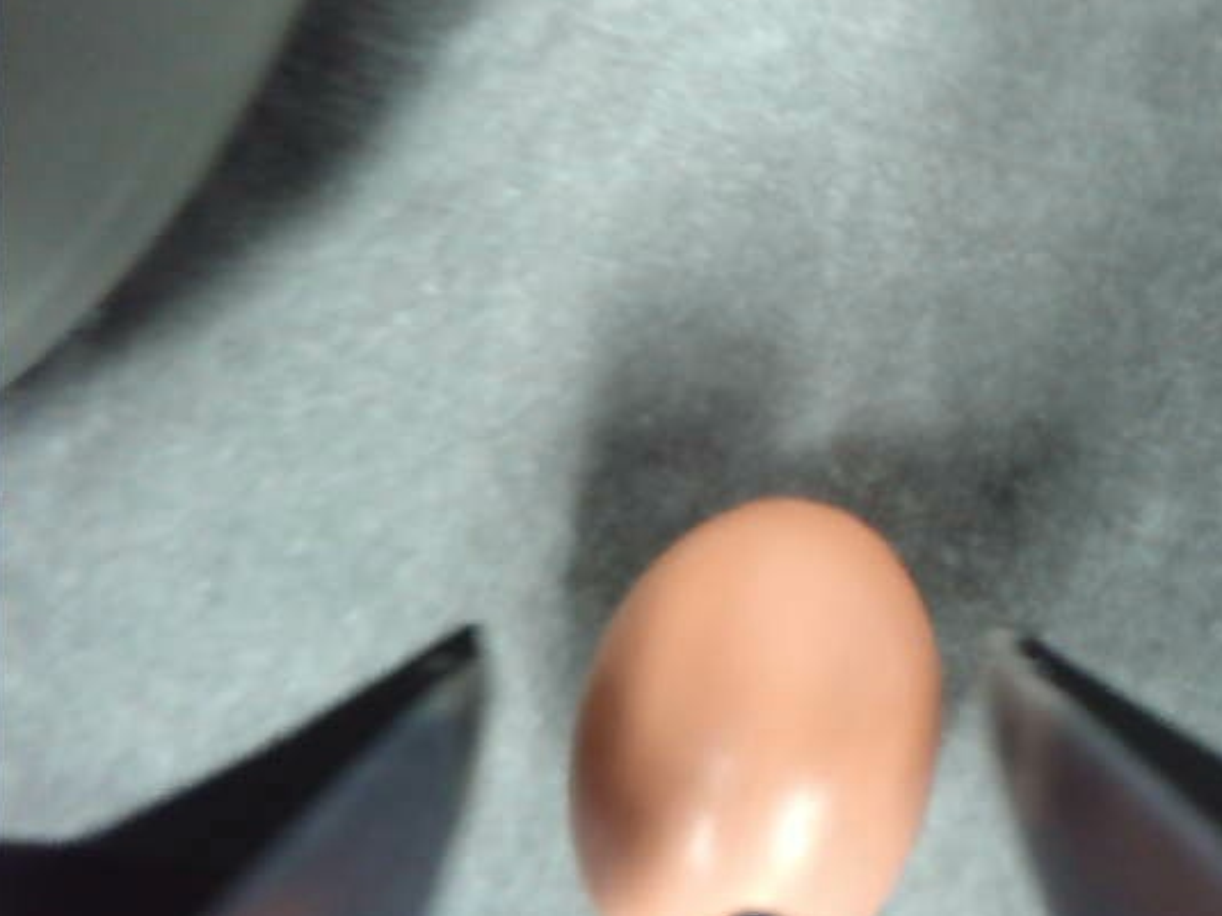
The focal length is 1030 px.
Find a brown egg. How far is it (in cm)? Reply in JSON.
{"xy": [759, 727], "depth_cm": 11.0}
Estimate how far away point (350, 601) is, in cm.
15.4
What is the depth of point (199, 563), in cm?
15.7
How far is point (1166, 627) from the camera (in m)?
0.141
